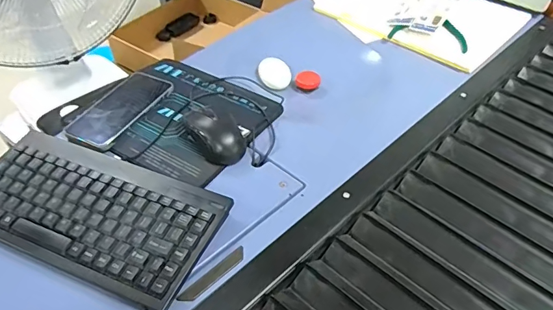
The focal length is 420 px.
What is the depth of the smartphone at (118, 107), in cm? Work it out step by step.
Edge pixels: (79, 144), (155, 77)
Physical size across the view ≈ 14.5 cm
Size in the image = √((155 - 79)² + (144 - 77)²) = 101 px
Depth = focal length · physical size / size in the image = 420 · 14.5 / 101 = 60.3 cm
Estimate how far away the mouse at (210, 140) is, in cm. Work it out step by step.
Edge pixels: (197, 109), (235, 164)
Physical size across the view ≈ 8.7 cm
Size in the image = √((235 - 197)² + (164 - 109)²) = 67 px
Depth = focal length · physical size / size in the image = 420 · 8.7 / 67 = 54.5 cm
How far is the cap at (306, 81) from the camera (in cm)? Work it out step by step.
Edge pixels: (294, 81), (321, 81)
Physical size across the view ≈ 4.4 cm
Size in the image = 321 - 294 = 27 px
Depth = focal length · physical size / size in the image = 420 · 4.4 / 27 = 68.4 cm
